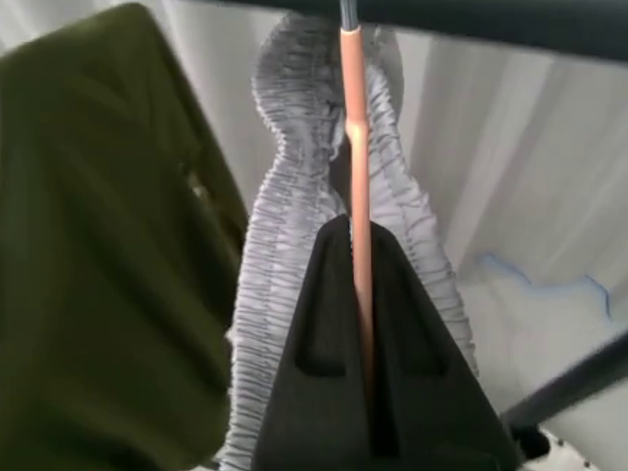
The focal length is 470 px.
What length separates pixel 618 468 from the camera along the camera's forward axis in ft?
3.504

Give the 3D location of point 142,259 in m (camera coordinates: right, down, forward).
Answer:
(-0.145, 0.020, 0.390)

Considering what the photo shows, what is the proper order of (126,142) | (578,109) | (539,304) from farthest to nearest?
(539,304)
(578,109)
(126,142)

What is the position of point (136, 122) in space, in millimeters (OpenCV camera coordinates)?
(-140, -90, 367)

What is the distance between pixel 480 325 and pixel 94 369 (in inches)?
41.96

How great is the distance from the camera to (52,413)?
354 millimetres

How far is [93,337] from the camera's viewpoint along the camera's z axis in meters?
0.373

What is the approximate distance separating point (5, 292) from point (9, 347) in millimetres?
43

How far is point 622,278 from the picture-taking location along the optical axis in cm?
119.3

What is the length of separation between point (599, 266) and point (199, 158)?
1.134 m

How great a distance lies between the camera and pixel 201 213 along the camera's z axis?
18.55 inches

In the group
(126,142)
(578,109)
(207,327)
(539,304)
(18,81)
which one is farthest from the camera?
(539,304)

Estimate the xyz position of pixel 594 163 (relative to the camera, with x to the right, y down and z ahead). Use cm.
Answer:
(54.6, -13.9, 89.8)

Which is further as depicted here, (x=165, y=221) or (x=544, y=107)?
(x=544, y=107)

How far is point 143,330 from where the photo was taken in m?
0.422

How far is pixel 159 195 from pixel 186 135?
72 millimetres

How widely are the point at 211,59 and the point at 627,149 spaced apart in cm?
79.9

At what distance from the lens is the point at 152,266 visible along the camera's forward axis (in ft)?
1.320

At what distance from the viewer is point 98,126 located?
0.334 metres

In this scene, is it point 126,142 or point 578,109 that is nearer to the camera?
point 126,142

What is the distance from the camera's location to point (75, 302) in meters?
0.351

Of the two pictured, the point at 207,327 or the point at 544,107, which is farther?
the point at 544,107

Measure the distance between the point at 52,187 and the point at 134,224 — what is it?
0.078 metres
